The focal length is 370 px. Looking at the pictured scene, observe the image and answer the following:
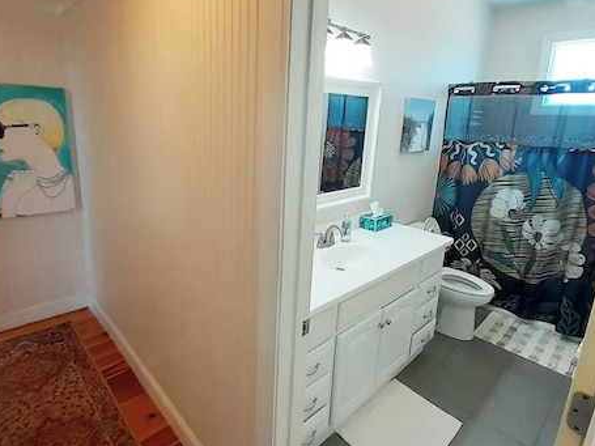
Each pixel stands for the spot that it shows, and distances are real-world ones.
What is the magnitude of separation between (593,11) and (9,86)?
14.0 feet

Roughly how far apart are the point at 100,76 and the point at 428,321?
8.15ft

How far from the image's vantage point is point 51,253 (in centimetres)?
262

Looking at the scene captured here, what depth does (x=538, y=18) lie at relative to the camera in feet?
11.0

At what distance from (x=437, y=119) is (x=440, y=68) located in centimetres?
39

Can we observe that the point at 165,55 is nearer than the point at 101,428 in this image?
Yes

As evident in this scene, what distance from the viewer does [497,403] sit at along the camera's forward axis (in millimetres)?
2219

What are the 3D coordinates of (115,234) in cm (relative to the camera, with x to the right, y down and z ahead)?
(-112, 7, 220)

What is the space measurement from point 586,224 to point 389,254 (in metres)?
1.67

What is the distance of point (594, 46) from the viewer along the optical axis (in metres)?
3.26

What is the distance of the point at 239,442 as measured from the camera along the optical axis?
140cm

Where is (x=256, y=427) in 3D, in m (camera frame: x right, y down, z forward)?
(-0.14, 0.70, 1.28)

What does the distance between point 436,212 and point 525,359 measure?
1323 mm

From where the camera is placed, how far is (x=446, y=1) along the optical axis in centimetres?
282

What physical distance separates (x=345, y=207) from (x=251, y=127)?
1431 mm

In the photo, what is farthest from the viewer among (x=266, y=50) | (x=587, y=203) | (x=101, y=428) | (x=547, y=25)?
(x=547, y=25)

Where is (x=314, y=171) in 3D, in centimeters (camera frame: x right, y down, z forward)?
(4, -14, 108)

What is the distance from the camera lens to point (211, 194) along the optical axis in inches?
52.4

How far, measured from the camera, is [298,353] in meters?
1.20

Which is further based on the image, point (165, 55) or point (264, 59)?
point (165, 55)

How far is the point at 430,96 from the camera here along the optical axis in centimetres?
295

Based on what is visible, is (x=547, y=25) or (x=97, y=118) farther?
(x=547, y=25)

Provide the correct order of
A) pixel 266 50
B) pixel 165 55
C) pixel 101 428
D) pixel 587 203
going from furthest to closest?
1. pixel 587 203
2. pixel 101 428
3. pixel 165 55
4. pixel 266 50
